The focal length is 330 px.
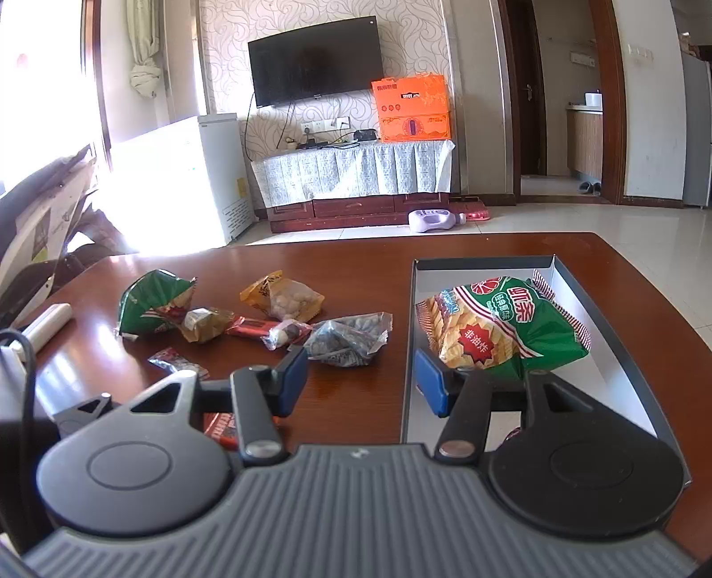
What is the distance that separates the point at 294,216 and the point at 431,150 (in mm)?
969

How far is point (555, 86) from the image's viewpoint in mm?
2806

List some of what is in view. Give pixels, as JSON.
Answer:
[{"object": "white roll", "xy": [47, 325]}]

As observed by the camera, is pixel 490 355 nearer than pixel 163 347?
Yes

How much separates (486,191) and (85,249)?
2488mm

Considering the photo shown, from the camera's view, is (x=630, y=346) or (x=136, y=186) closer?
(x=630, y=346)

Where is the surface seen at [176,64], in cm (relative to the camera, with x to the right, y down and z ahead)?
(-158.5, -178.5, 205.2)

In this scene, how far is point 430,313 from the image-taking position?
11.41 inches

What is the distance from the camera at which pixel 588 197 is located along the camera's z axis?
233.4cm

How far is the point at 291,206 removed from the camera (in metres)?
2.095

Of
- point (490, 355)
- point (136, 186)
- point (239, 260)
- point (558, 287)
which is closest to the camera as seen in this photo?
point (490, 355)

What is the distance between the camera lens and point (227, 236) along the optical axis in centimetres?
207.0

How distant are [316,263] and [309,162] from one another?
5.236 ft

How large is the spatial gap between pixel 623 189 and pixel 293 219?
2667 millimetres

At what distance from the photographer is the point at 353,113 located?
2158 millimetres

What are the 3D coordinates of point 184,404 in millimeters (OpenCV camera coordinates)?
(-43, 32, 67)

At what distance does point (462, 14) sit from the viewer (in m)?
1.662

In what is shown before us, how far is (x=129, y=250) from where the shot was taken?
1.322 m
